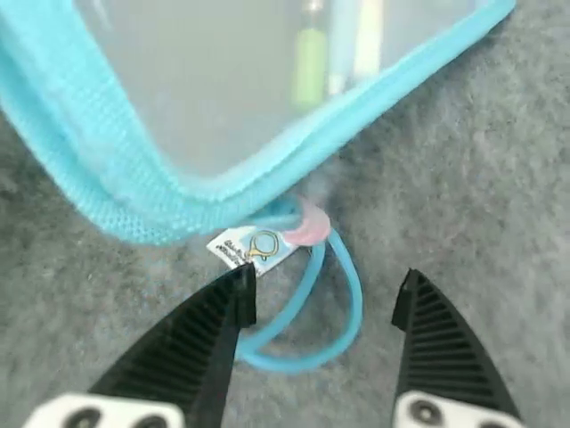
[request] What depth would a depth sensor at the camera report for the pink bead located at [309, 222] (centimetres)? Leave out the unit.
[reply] 16
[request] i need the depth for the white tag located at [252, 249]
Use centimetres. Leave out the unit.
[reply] 18
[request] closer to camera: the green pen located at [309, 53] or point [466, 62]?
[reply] green pen located at [309, 53]
